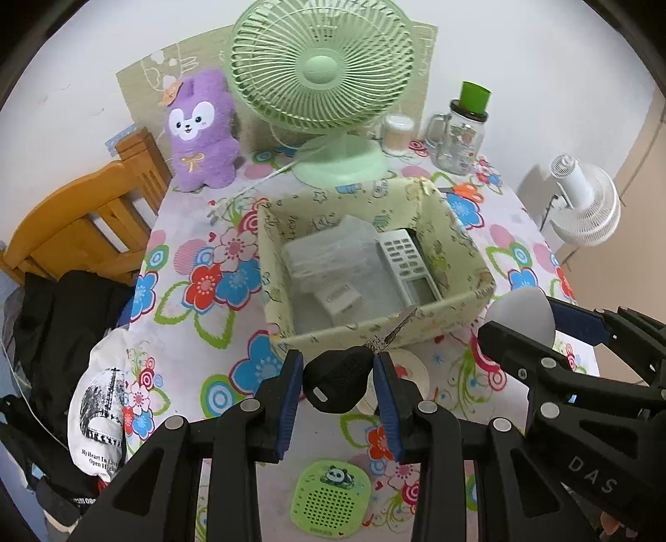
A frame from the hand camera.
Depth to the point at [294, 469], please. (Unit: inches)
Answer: It's 8.3 inches away.
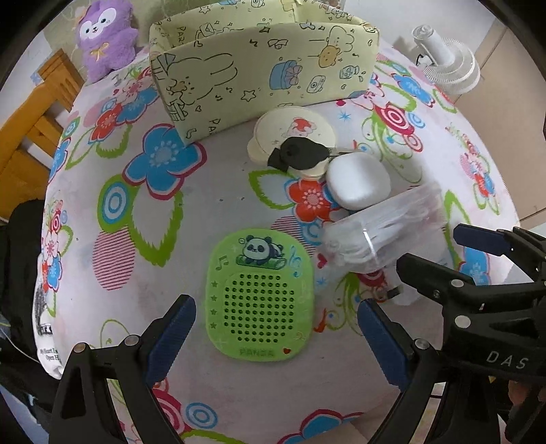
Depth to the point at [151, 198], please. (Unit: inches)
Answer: It's 6.1 inches away.
